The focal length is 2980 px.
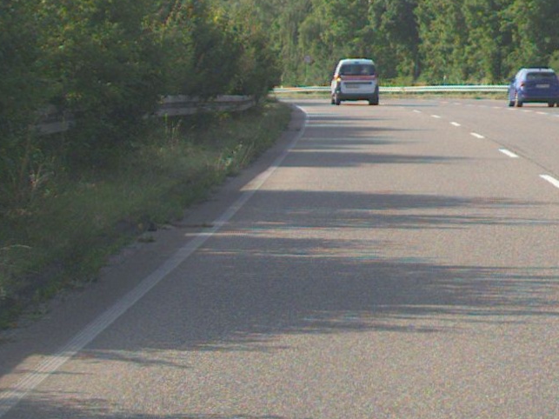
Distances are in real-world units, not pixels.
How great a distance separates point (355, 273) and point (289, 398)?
7217 mm

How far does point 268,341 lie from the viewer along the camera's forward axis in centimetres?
1559

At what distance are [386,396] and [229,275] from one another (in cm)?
715

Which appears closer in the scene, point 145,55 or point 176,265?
point 176,265

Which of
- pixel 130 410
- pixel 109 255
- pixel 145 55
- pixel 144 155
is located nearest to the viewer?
pixel 130 410

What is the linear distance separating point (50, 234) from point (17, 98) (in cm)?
163

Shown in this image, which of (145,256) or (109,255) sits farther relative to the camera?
(145,256)

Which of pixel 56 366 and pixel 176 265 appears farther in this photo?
pixel 176 265

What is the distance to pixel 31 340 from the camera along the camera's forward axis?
1571cm

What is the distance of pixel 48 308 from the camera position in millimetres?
17534

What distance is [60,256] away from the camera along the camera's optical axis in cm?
1940

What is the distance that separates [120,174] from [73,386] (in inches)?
582

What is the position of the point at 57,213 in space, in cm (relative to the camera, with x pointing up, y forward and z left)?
(-3, 2245, 166)

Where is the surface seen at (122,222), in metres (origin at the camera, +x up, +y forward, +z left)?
(-0.10, 22.63, 1.19)

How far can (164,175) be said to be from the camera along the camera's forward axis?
1177 inches

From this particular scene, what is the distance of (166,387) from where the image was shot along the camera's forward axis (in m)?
13.6

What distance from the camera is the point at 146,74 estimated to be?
1144 inches

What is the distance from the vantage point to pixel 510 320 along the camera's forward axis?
55.0 feet

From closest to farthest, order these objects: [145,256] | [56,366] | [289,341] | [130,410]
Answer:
[130,410]
[56,366]
[289,341]
[145,256]

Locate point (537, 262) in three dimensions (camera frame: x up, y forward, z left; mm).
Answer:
(-382, 21356, -1853)

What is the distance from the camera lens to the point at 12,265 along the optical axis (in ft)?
59.8

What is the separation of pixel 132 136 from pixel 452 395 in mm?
20212

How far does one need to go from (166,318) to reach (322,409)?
4322 millimetres
